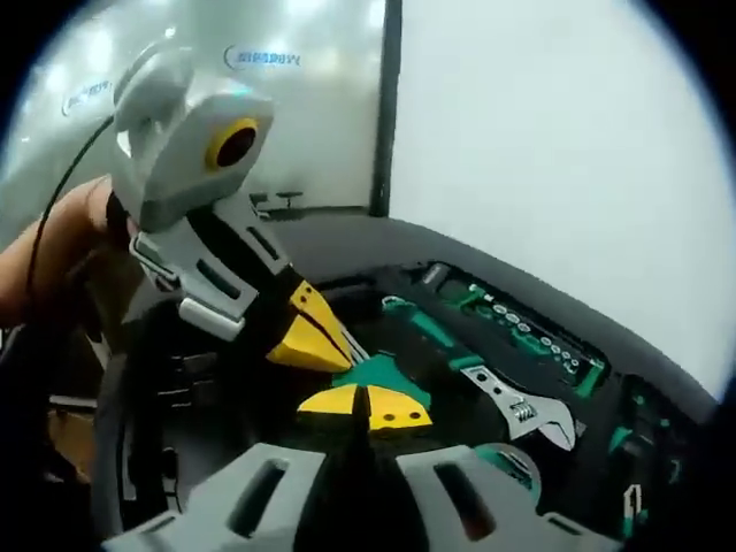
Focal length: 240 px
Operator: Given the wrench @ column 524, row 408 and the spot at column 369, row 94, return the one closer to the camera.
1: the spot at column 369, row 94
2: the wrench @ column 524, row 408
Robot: 2
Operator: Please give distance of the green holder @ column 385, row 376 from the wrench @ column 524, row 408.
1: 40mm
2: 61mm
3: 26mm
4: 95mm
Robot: 4
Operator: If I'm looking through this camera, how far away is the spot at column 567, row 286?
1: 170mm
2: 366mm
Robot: 2
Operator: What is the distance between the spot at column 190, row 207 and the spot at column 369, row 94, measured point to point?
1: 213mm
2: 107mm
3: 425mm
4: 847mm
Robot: 4
